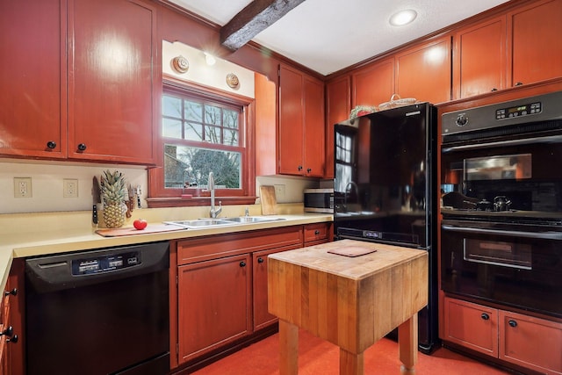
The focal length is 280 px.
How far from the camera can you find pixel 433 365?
1.88m

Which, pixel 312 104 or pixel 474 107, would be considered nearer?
pixel 474 107

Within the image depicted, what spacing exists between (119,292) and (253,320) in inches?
38.3

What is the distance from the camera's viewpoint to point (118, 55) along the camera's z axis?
67.4 inches

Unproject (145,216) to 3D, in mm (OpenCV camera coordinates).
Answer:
(-1017, 217, 2131)

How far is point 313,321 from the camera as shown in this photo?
1173 millimetres

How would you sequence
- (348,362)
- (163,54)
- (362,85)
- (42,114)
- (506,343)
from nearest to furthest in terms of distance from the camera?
(348,362) < (42,114) < (506,343) < (163,54) < (362,85)

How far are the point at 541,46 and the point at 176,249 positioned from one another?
267cm

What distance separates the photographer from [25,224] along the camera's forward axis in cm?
165

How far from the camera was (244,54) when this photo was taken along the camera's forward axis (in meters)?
2.41

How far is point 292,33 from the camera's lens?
236cm

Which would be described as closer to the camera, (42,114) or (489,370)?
(42,114)

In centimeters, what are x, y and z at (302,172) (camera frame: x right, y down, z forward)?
(22, -16, 297)

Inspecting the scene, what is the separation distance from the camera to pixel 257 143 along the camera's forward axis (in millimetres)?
2928

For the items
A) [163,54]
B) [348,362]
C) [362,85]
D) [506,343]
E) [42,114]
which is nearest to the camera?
[348,362]

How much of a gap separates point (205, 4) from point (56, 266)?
1.81 meters

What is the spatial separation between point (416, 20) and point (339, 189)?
144cm

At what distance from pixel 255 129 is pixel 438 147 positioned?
5.55 feet

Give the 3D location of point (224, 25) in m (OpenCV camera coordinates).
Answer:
(-0.43, -1.23, 2.15)

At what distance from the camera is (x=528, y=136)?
1.69 metres

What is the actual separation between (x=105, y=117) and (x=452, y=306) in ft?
8.49

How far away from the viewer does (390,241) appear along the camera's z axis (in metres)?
2.18

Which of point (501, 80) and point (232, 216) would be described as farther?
point (232, 216)
